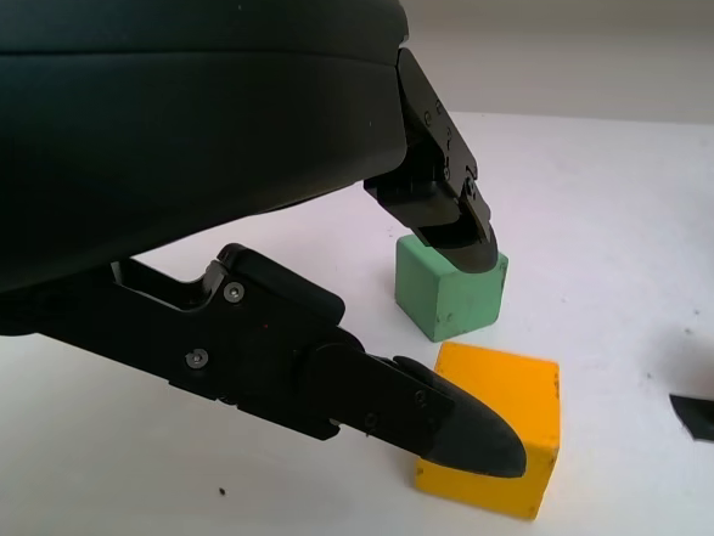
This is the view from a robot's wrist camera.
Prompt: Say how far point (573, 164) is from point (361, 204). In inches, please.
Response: 8.8 inches.

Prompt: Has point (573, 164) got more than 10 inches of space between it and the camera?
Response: Yep.

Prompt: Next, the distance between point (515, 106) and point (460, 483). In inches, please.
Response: 20.1 inches.

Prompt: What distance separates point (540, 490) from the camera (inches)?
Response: 6.9 inches.

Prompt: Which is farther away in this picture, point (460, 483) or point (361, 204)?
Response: Point (361, 204).

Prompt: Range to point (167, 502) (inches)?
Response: 7.7 inches.

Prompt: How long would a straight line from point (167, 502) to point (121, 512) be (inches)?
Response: 0.7 inches.

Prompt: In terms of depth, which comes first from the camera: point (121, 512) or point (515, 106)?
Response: Point (121, 512).

